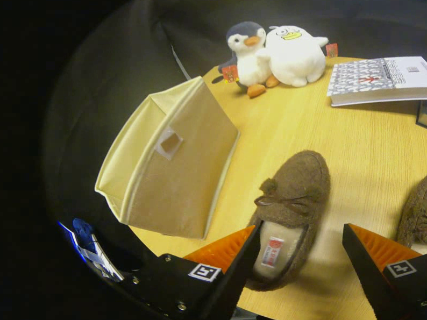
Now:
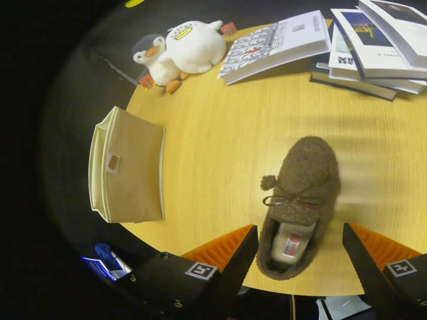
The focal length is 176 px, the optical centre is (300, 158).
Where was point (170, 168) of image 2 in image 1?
[236, 180]
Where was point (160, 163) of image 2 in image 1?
[222, 170]
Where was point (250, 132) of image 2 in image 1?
[364, 161]
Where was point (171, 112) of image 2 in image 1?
[250, 118]
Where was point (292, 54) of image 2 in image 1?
[414, 93]
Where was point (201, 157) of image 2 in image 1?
hidden
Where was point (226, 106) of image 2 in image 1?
[332, 128]
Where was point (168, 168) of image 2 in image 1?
[231, 179]
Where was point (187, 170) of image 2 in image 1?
hidden
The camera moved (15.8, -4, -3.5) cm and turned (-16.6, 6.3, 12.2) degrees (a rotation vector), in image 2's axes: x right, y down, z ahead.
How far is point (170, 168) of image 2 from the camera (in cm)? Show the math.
Same point in image 1: (236, 180)
Lens distortion: too large to triangulate
Depth: about 33.6 cm
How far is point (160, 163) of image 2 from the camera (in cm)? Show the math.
Same point in image 1: (222, 170)
Lens distortion: too large to triangulate
Depth: about 33.2 cm
